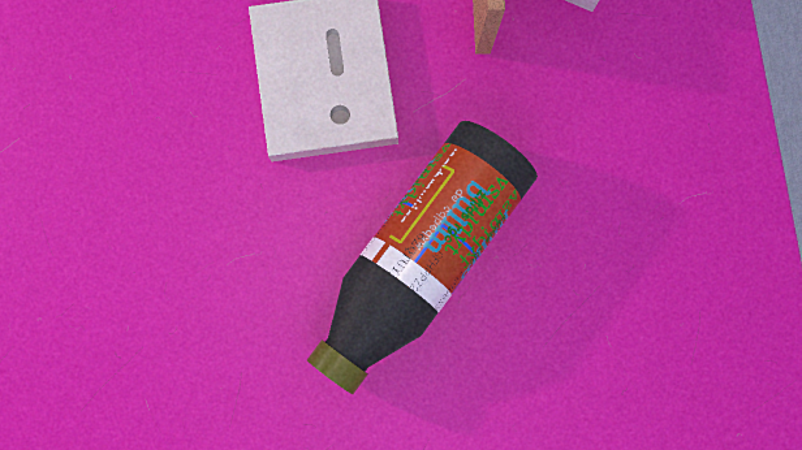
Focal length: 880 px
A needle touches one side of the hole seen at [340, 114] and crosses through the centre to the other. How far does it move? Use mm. 11
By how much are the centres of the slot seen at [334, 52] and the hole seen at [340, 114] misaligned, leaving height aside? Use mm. 35
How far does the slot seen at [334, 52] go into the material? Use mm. 8
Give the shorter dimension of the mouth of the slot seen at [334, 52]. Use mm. 7
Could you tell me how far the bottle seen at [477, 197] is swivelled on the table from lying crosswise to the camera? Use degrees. 54
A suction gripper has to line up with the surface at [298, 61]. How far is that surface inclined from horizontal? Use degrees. 0
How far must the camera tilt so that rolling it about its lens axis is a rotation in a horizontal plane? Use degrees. 9
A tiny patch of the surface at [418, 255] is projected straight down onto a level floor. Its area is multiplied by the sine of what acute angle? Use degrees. 89
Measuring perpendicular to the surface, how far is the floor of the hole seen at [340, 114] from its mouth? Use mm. 11
